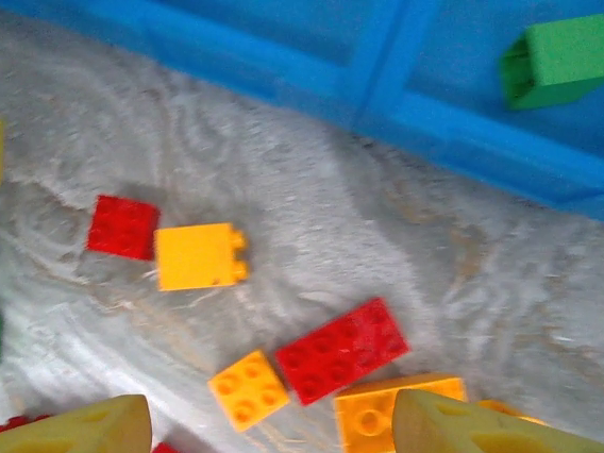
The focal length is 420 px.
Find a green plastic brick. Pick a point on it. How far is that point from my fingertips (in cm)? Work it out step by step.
Where the fingertips would meet: pixel (273, 412), depth ≈ 9.3 cm
Green plastic brick: pixel (553, 64), depth ≈ 20.2 cm
Forward = object depth - fingertip depth = 20.2 - 9.3 = 10.9 cm
Right of the fingertips ≈ 13.9 cm
Down from the fingertips ≈ -13.0 cm
Distance = √(forward² + right² + down²) = √(10.9² + 13.9² + (-13.0)²) = 21.9 cm
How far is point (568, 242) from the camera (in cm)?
23.0
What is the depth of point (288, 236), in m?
0.239
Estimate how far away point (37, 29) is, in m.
0.259
